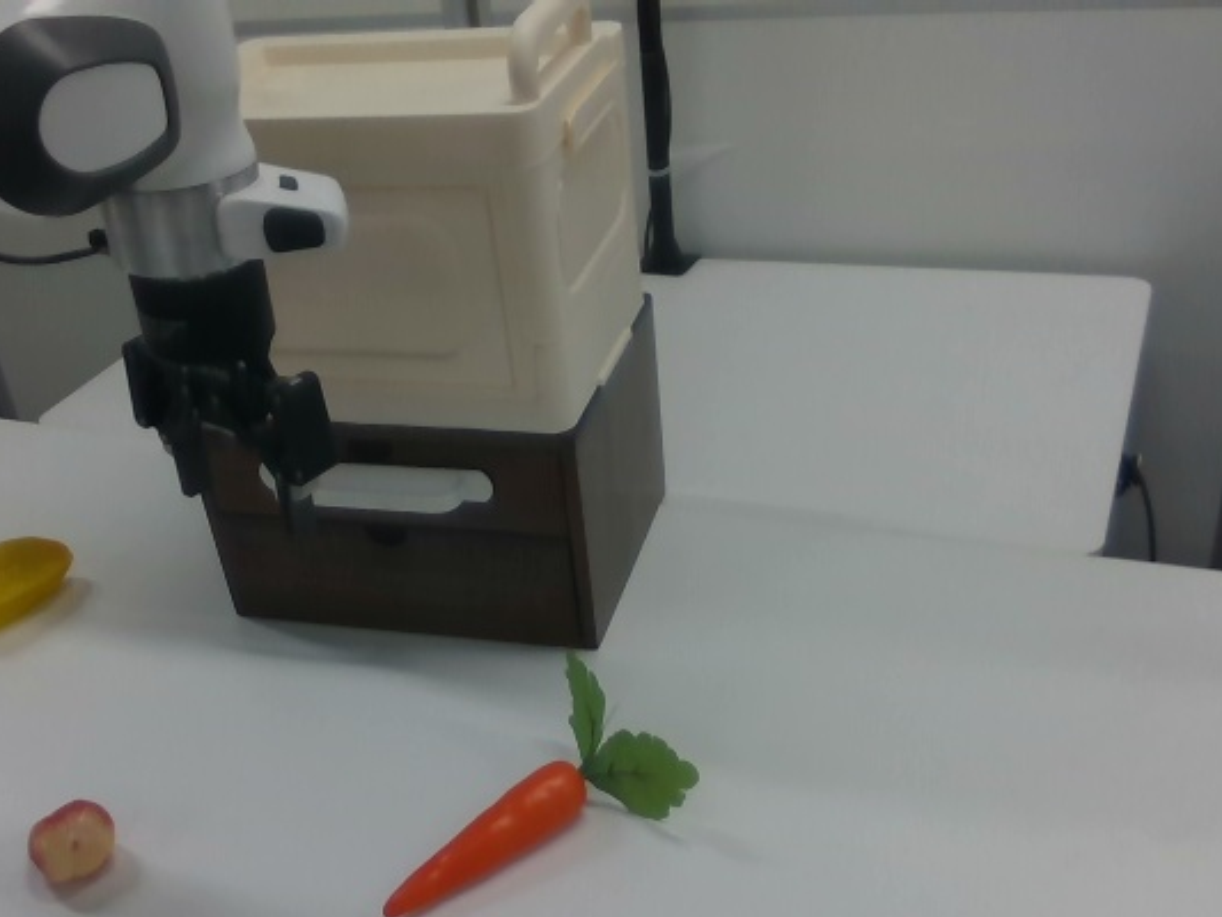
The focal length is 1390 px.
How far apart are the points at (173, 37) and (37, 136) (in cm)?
9.8
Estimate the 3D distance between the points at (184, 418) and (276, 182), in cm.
16.2
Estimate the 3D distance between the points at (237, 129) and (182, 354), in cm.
12.6
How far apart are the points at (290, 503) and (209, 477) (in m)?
0.096
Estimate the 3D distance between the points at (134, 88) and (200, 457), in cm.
28.2
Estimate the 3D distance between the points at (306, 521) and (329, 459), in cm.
4.6
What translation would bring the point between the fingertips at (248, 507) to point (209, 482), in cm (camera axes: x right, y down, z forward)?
-3.0, -1.7, 2.7
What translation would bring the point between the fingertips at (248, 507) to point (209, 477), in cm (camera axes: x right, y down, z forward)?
-3.0, -2.0, 2.6
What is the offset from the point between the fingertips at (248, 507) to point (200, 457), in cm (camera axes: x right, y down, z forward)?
-3.3, -3.3, 1.5
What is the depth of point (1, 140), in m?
0.621
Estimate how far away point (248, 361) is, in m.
0.785
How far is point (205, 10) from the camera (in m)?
0.690
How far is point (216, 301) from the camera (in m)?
0.759
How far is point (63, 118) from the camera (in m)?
0.629
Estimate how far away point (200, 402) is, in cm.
82.6
